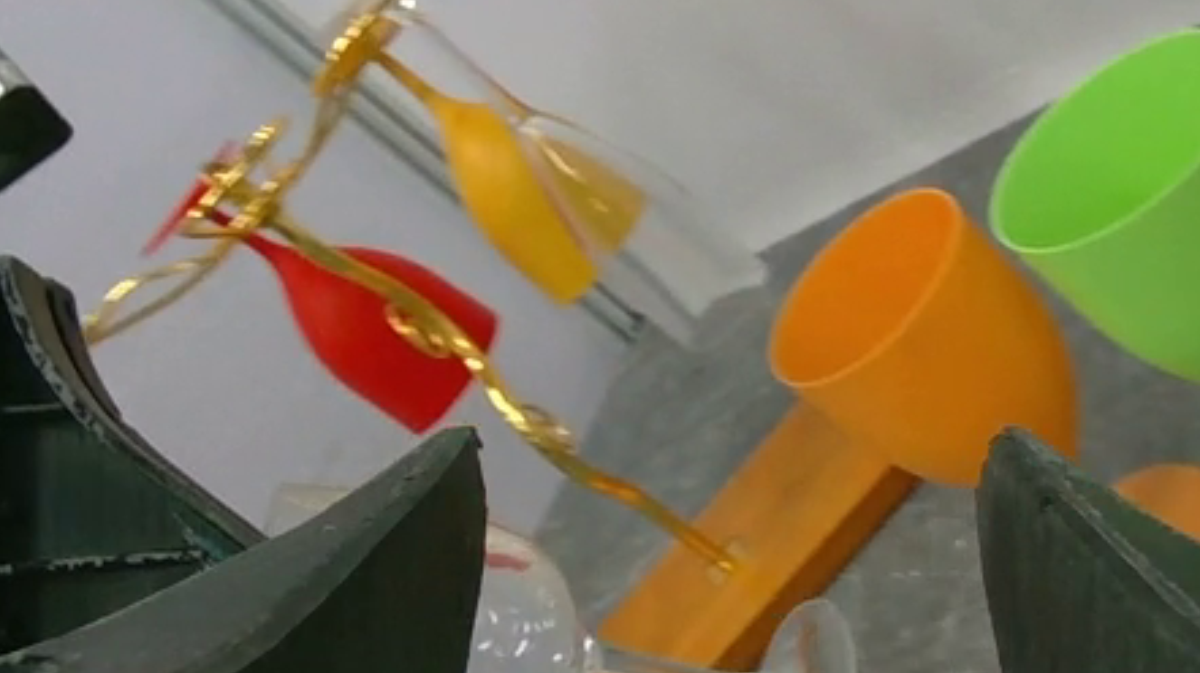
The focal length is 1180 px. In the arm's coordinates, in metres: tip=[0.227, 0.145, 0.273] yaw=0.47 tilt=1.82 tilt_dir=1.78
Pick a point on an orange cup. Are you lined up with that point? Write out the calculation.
Orange cup: pixel (921, 348)
Spot straight below the gripper: below the image
Gap right in the image ~ -0.029 m
Gap up in the image ~ 0.180 m
Image right, in the arm's axes = (cos(yaw), sin(yaw)) = (cos(0.47), sin(0.47)) = (0.892, 0.453)
Image up, in the arm's axes = (-sin(yaw), cos(yaw)) = (-0.453, 0.892)
Move = gap right * image right + gap up * image up = -0.029 * (0.892, 0.453) + 0.180 * (-0.453, 0.892) = (-0.107, 0.147) m
Target = tip + move = (0.227, 0.145) + (-0.107, 0.147) = (0.120, 0.292) m
Distance to move = sqrt((-0.107)**2 + 0.147**2) = 0.182 m
Lined up (within 0.02 m)? 0.182 >= 0.02, so no
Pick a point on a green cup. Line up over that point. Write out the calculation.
Green cup: pixel (1168, 207)
Spot straight below the gripper: below the image
Gap right in the image ~ 0.052 m
Gap up in the image ~ 0.147 m
Image right, in the arm's axes = (cos(yaw), sin(yaw)) = (cos(0.47), sin(0.47)) = (0.892, 0.453)
Image up, in the arm's axes = (-sin(yaw), cos(yaw)) = (-0.453, 0.892)
Move = gap right * image right + gap up * image up = 0.052 * (0.892, 0.453) + 0.147 * (-0.453, 0.892) = (-0.020, 0.155) m
Target = tip + move = (0.227, 0.145) + (-0.020, 0.155) = (0.207, 0.300) m
Distance to move = sqrt((-0.020)**2 + 0.155**2) = 0.156 m
Already lined up (within 0.02 m)? 0.156 >= 0.02, so no
